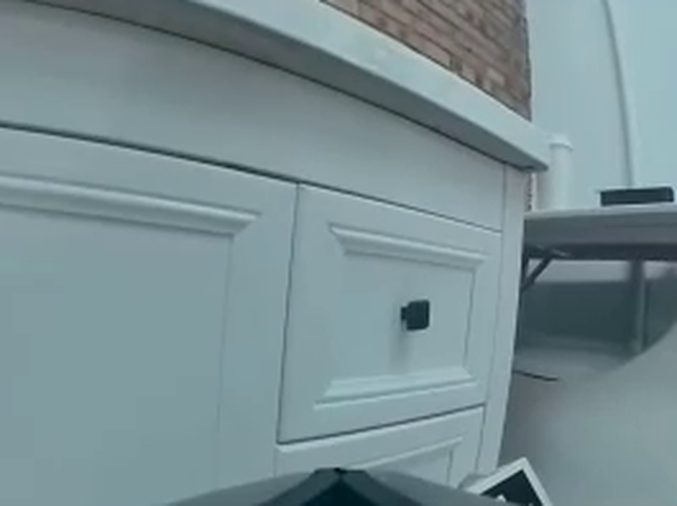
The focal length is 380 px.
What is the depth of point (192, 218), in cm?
26.7
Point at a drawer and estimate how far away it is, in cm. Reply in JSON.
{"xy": [366, 364], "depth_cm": 36.4}
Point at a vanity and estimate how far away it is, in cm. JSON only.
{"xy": [1, 228], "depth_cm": 19.9}
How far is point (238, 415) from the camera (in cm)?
29.6
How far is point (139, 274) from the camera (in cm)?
25.0
